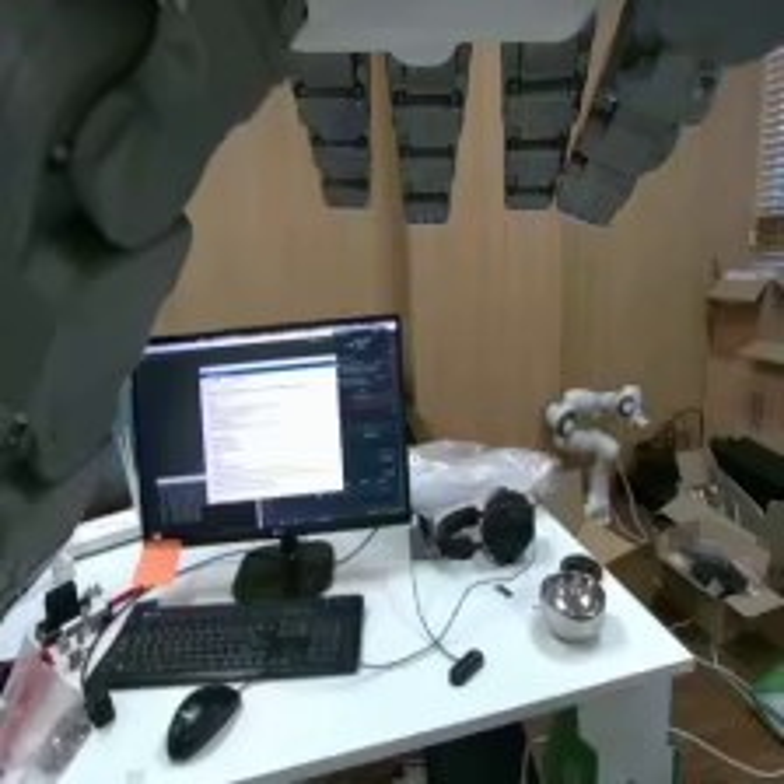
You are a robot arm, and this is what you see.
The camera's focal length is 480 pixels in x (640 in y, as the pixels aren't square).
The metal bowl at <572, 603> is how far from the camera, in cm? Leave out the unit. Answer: 81.8
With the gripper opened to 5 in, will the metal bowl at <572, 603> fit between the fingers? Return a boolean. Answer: true
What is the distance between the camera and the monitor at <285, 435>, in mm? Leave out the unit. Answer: 985
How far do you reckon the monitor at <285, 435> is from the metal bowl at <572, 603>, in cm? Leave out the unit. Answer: 59.2
